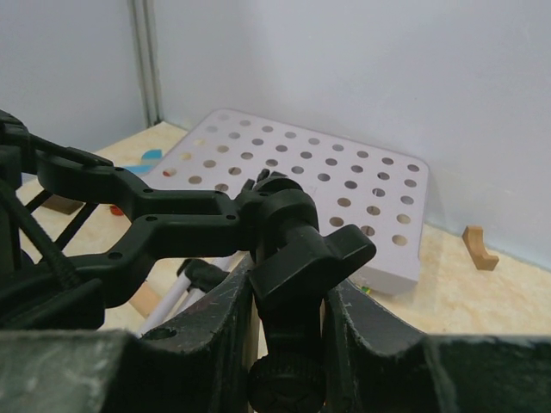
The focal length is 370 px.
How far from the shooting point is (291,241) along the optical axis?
0.106 m

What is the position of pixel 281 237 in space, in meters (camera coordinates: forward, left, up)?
(0.113, -0.002, -0.009)

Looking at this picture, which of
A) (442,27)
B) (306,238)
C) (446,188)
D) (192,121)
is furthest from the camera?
(192,121)

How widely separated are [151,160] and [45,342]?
0.608 m

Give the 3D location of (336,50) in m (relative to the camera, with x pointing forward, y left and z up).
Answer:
(0.598, -0.099, 0.253)

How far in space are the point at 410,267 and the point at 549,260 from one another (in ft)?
1.002

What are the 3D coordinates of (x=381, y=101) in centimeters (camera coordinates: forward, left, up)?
(60.0, -17.5, 17.1)

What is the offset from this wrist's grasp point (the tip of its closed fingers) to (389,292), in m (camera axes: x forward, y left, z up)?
(0.311, -0.137, -0.087)

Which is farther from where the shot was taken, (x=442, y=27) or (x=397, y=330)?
(x=442, y=27)

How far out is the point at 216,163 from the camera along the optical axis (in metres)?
0.585

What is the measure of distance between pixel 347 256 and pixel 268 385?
0.041m

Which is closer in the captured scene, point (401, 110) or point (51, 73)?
point (401, 110)

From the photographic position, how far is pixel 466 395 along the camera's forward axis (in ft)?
0.097

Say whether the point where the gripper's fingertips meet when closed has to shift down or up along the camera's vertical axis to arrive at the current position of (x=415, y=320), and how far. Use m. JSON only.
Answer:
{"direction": "down", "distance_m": 0.123}

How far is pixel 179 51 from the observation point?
75.7cm

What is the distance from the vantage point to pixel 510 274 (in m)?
0.536

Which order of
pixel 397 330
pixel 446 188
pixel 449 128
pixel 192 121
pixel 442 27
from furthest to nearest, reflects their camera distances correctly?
pixel 192 121 > pixel 446 188 > pixel 449 128 > pixel 442 27 > pixel 397 330

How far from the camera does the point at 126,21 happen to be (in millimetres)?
734

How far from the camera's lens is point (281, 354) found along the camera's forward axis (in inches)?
4.16

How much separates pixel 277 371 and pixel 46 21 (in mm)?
716

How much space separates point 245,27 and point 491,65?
0.405m

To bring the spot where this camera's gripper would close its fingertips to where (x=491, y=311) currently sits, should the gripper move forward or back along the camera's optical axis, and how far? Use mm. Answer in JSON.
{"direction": "forward", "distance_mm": 329}

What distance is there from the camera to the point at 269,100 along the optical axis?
70.7cm

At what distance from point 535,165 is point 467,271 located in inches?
7.33

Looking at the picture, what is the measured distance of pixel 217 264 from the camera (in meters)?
0.389

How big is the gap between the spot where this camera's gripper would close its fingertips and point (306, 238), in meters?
0.047

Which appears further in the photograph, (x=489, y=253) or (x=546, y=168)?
(x=489, y=253)
